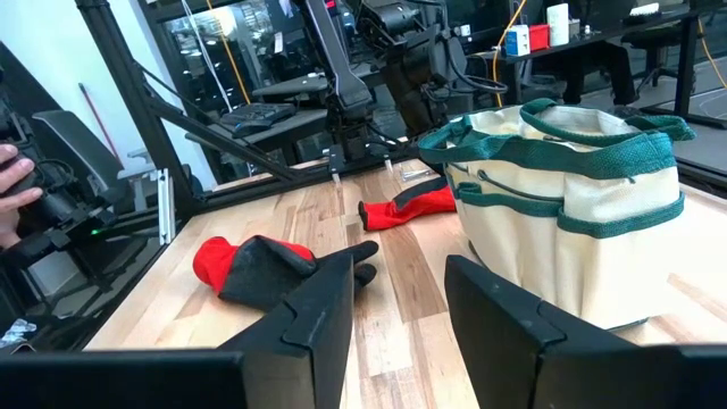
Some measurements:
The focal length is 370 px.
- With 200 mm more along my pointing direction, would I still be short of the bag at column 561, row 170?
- no
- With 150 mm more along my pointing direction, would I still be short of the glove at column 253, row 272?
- yes
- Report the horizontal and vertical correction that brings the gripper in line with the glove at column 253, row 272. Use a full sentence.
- Aiming the tool tip at the glove at column 253, row 272 without moving forward requires 144 mm to the left and 166 mm down.
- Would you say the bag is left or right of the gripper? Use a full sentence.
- The bag lies to the gripper's right.
